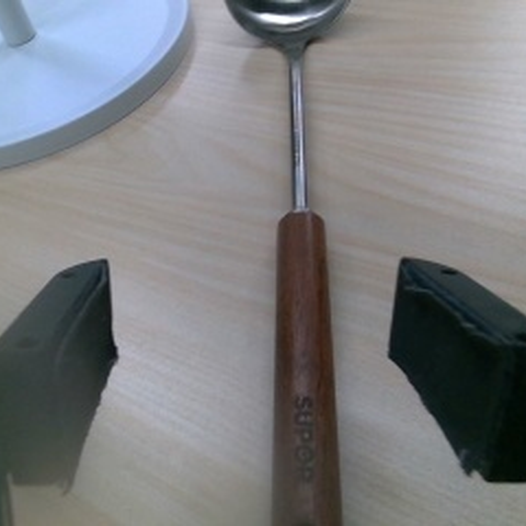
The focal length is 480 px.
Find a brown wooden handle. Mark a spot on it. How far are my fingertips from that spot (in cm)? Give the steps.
Where the fingertips would meet: at (249, 290), depth: about 11.2 cm
Brown wooden handle: at (307, 487), depth: about 12.0 cm
Forward = object depth - fingertip depth = 12.0 - 11.2 = 0.8 cm
Right of the fingertips: about 1.5 cm
Down from the fingertips: about 5.0 cm
Total distance = sqrt(forward^2 + right^2 + down^2) = sqrt(0.8^2 + 1.5^2 + 5.0^2) = 5.3 cm
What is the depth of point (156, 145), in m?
0.226
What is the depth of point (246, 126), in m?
0.225
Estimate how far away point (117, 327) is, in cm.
17.3
